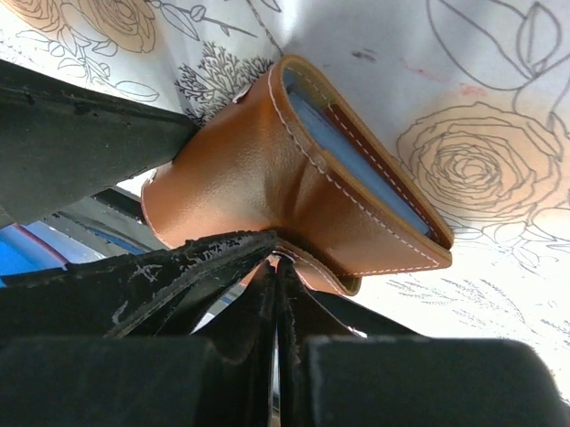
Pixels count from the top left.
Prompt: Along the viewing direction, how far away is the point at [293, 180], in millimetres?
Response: Approximately 105 millimetres

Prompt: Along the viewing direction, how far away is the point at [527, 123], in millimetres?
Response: Approximately 81 millimetres

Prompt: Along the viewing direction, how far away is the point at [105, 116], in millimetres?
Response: Approximately 108 millimetres

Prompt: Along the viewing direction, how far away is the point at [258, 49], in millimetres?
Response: Approximately 99 millimetres

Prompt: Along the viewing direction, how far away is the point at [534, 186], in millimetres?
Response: Approximately 92 millimetres

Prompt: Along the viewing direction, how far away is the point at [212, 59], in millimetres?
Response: Approximately 109 millimetres

